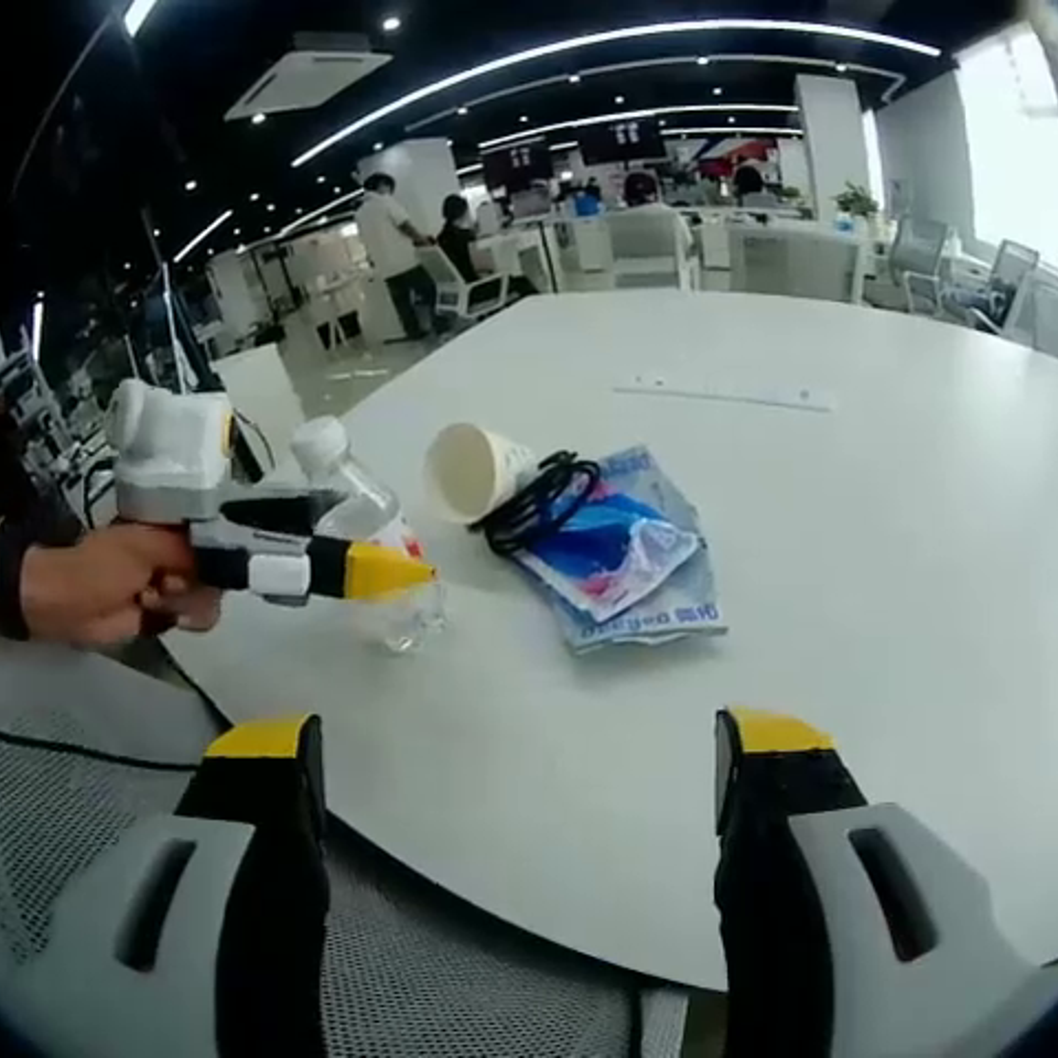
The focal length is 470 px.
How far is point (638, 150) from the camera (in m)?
2.326
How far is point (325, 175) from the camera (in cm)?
461.0
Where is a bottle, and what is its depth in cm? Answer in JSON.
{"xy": [406, 618], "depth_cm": 30.3}
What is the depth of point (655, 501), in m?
0.380
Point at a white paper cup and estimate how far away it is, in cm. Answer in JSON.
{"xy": [474, 468], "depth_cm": 34.6}
